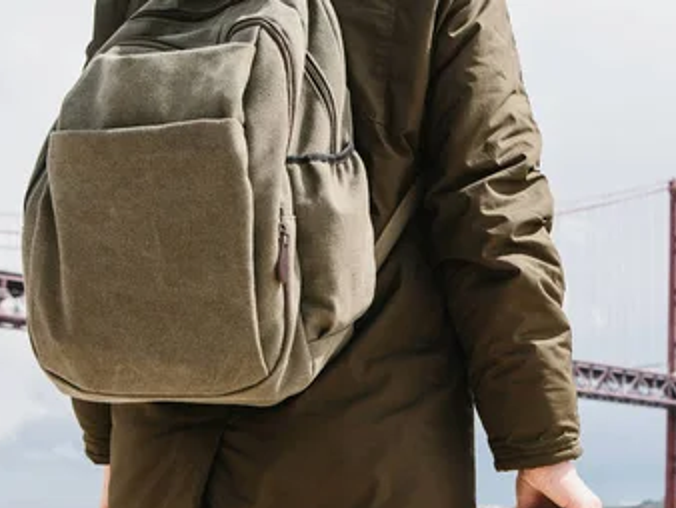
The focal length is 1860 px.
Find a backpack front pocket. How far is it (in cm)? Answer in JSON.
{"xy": [151, 263], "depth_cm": 173.3}
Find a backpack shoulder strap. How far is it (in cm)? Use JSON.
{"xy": [397, 225], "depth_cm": 192.0}
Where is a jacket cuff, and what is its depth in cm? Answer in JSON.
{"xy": [537, 455], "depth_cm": 189.5}
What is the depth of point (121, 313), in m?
1.742
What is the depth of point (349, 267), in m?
1.802
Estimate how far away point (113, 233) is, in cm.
173.5
